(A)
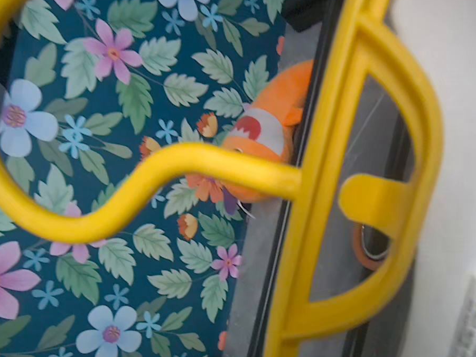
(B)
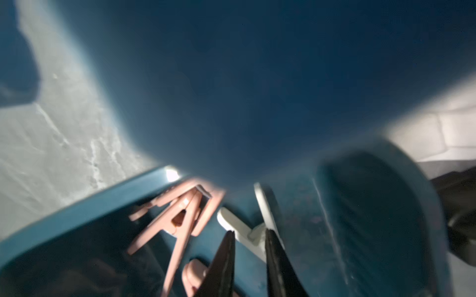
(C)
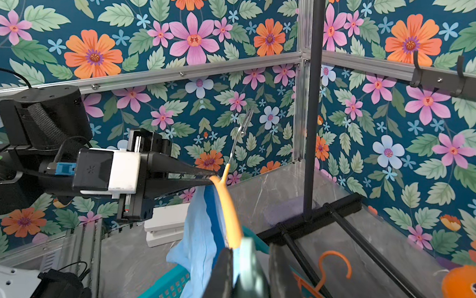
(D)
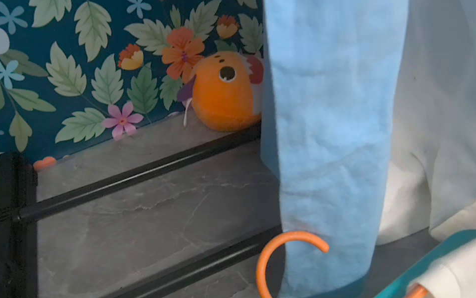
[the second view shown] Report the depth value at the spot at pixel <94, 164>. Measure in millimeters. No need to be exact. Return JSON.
{"value_mm": 109}

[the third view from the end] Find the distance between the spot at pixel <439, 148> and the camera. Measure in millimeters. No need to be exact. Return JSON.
{"value_mm": 118}

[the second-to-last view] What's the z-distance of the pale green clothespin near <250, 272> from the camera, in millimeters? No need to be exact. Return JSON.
{"value_mm": 80}

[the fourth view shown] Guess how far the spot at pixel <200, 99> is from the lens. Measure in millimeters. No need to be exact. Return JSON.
{"value_mm": 464}

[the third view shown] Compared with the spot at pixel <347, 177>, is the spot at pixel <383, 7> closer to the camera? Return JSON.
{"value": true}

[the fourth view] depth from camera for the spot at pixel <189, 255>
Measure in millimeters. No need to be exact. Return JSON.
{"value_mm": 381}

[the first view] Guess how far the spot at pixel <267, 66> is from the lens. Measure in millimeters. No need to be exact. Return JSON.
{"value_mm": 668}

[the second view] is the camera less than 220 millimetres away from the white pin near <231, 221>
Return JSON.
{"value": true}

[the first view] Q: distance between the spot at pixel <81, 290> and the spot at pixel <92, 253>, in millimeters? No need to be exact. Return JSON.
{"value_mm": 49}

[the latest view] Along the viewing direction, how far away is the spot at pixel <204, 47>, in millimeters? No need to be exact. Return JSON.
{"value_mm": 550}

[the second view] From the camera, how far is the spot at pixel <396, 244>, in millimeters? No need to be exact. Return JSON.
{"value_mm": 75}

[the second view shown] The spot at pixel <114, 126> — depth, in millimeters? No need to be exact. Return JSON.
{"value_mm": 105}

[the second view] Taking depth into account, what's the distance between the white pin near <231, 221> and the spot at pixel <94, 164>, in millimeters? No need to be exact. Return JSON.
{"value_mm": 96}

